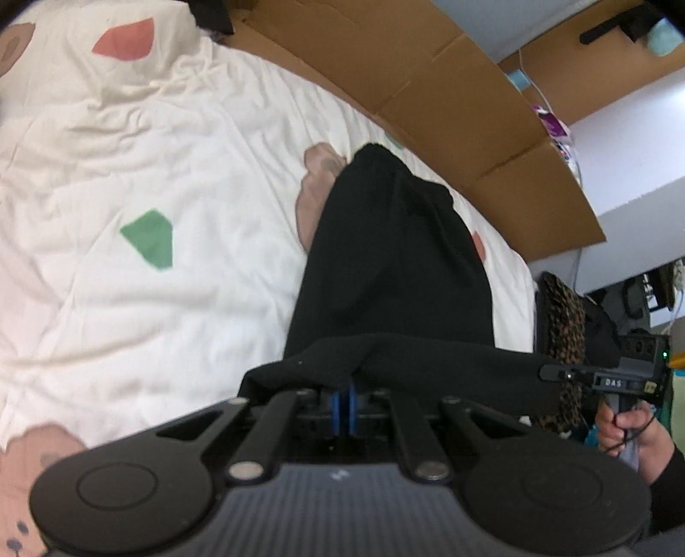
The estimated depth of the surface at (176,432) from the camera is 7.5 centimetres.
Of the surface at (409,303) and the bed at (171,180), the more remote from the camera is the surface at (409,303).
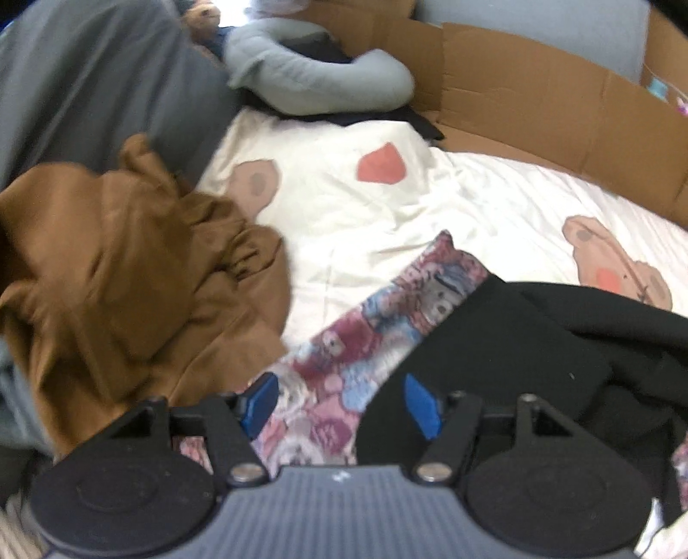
The estimated depth of the bear-print bedsheet at (387,215) from the camera is 36.4 centimetres.
Of the crumpled brown garment at (129,266) and the grey U-shaped pillow at (309,81), the more remote from the camera is the grey U-shaped pillow.
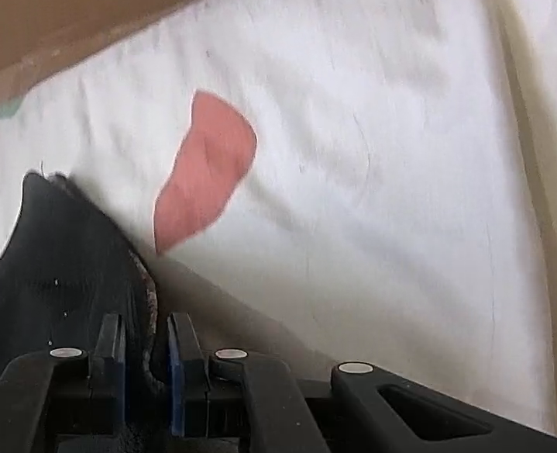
The estimated depth of the white bed cover at (427,130) from the camera is 20.0 centimetres.
Of the surface at (243,260) and the surface at (483,149), the more remote from the camera is the surface at (243,260).
